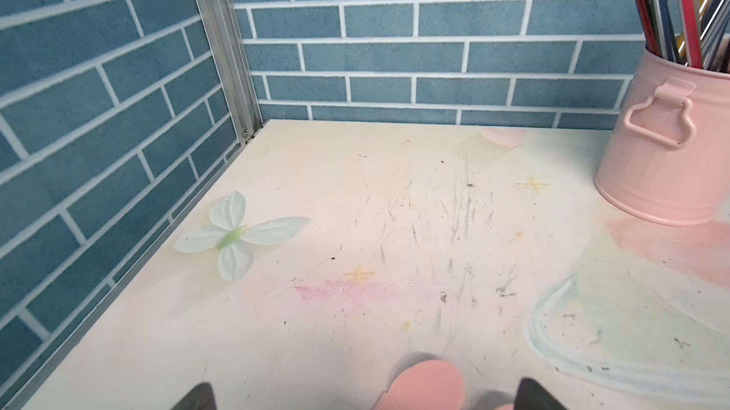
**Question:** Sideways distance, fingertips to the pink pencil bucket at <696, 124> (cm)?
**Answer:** Close to 24.0 cm right.

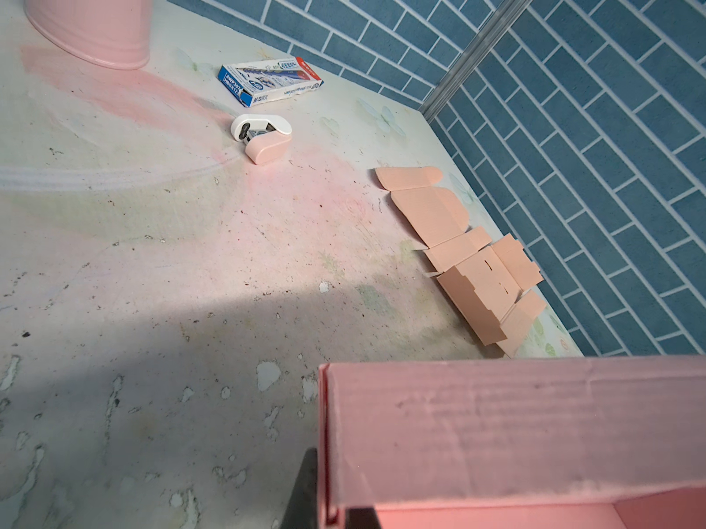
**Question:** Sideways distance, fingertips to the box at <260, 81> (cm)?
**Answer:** Close to 8.0 cm left.

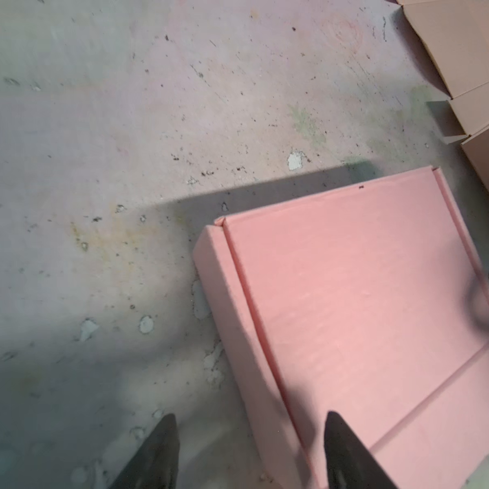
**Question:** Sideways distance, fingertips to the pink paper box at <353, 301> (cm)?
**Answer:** Close to 4.7 cm right.

